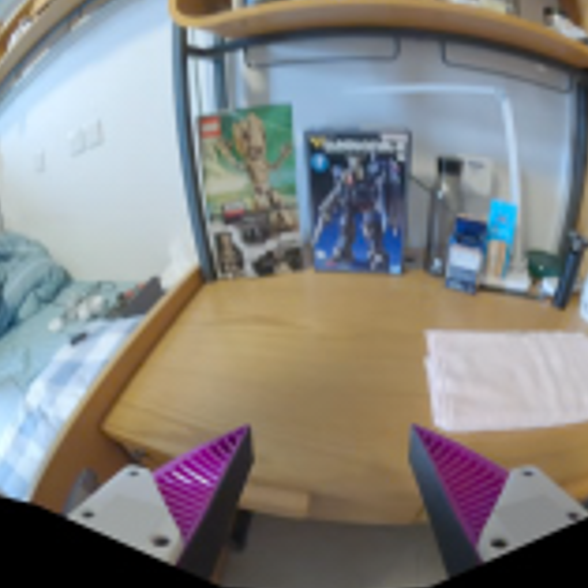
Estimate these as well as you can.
Out of the surface at (x=147, y=76) and the surface at (x=211, y=43), which is closer in?
=> surface at (x=211, y=43)
Which one is less deep in the scene, the surface at (x=406, y=432) or the surface at (x=357, y=140)?
=> surface at (x=406, y=432)
What's the distance from my viewpoint to the surface at (x=271, y=308) (cm)?
=> 61.9
what depth is the surface at (x=76, y=361) at
Report lengths in cm.
=> 59.3
What depth does the camera see the surface at (x=177, y=117) at (cm)?
=> 53.9
